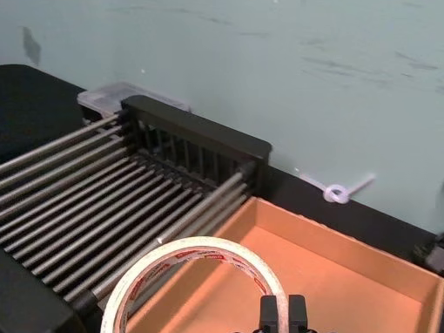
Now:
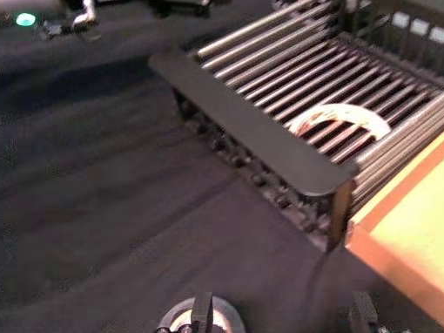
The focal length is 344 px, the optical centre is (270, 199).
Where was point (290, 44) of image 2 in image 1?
[84, 164]
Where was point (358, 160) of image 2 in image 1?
[95, 292]
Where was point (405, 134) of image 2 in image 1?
hidden
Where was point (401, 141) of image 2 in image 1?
hidden
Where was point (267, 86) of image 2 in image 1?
[58, 207]
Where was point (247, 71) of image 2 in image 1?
[33, 195]
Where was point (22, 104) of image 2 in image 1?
out of view
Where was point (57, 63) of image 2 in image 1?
out of view
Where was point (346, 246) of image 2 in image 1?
out of view
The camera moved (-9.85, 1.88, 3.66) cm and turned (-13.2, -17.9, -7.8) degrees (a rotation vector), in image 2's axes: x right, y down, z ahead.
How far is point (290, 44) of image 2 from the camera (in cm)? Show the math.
Same point in image 1: (84, 164)
Lens distortion: small
Without the rotation = (84, 164) rotated by (13.2, 17.9, 7.8) degrees = (211, 71)
Disparity in x = 211 − 290 = -79 px
Pixels from centre = 211 − 270 = -59 px
Depth = (focal length × move right − pixels from centre × move ahead) ÷ disparity = (344 × (-9.85) − (-59) × 3.66) ÷ (-79) = (-3388.4 − (-215.94)) ÷ (-79) = -3172.46 ÷ (-79) = 40.2 cm
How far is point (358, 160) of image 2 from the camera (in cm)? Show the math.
Same point in image 1: (95, 292)
Lens distortion: small
Without the rotation = (95, 292) rotated by (13.2, 17.9, 7.8) degrees = (214, 191)
Disparity in x = 214 − 358 = -144 px
Pixels from centre = 214 − 270 = -56 px
Depth = (focal length × move right − pixels from centre × move ahead) ÷ disparity = (344 × (-9.85) − (-56) × 3.66) ÷ (-144) = (-3388.4 − (-204.96)) ÷ (-144) = -3183.44 ÷ (-144) = 22.1 cm
